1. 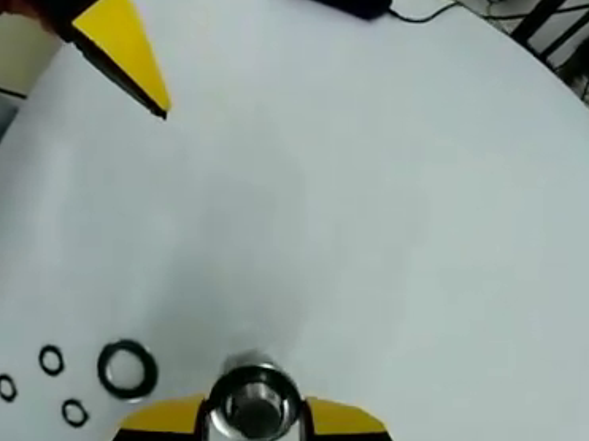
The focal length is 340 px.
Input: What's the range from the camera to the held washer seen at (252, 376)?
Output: 11.4 centimetres
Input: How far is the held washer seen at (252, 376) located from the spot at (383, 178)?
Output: 14.1 centimetres
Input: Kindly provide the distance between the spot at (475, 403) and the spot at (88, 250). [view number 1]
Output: 26.5 centimetres
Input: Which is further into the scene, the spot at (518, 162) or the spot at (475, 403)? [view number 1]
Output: The spot at (518, 162)
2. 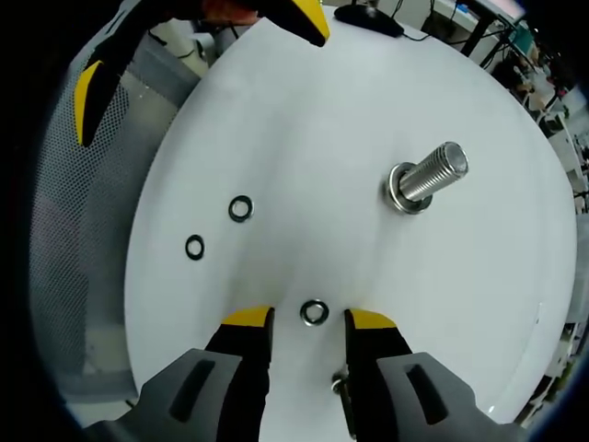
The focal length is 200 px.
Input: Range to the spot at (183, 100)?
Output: 16.6 centimetres
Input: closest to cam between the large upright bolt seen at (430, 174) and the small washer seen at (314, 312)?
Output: The large upright bolt
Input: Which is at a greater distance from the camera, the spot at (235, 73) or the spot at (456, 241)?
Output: The spot at (235, 73)
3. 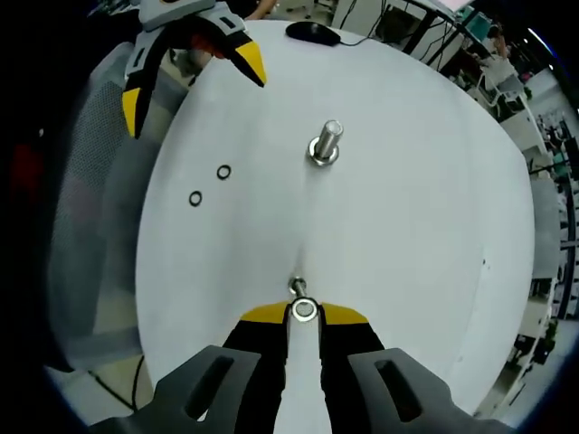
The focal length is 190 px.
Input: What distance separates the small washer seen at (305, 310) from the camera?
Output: 12.5 centimetres
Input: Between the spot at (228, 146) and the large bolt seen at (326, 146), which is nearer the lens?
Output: The large bolt seen at (326, 146)
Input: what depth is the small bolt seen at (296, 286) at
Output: 19.5 centimetres
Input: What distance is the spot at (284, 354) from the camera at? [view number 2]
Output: 11.9 centimetres
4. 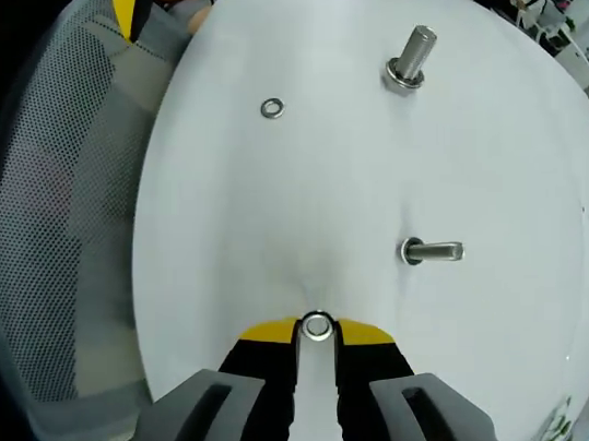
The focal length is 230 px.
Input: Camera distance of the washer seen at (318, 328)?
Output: 12.6 centimetres
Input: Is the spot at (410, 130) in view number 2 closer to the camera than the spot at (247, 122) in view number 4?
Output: Yes
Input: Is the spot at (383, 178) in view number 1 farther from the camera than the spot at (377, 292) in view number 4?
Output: Yes
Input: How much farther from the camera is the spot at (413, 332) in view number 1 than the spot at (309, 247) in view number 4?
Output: 3.1 centimetres
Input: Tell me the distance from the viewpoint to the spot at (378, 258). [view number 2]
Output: 12.6 centimetres
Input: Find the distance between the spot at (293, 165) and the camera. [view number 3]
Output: 22.1 centimetres
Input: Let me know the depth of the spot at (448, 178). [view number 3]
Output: 24.1 centimetres
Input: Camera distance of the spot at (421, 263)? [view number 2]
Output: 12.4 centimetres
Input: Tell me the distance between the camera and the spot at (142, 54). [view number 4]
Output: 16.2 centimetres
